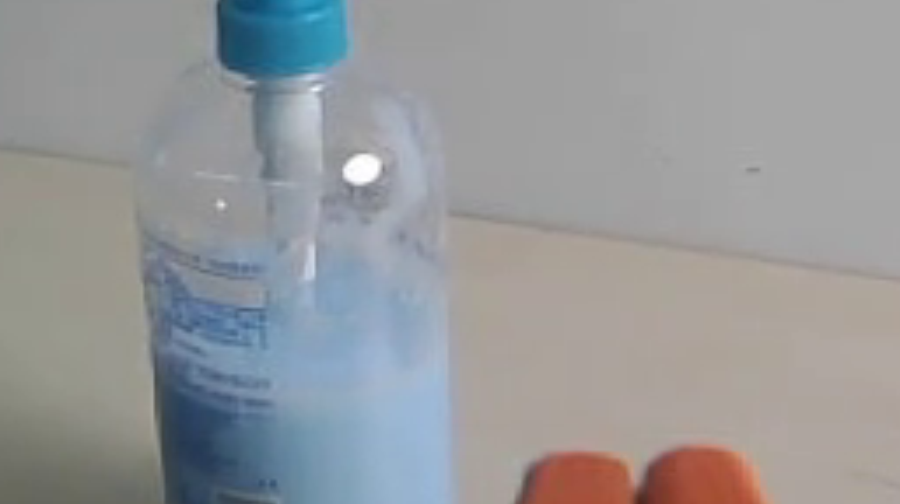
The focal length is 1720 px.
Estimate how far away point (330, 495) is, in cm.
49.6
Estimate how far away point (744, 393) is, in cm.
67.1
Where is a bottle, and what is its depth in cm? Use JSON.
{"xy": [288, 173], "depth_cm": 46.7}
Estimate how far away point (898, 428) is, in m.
0.651
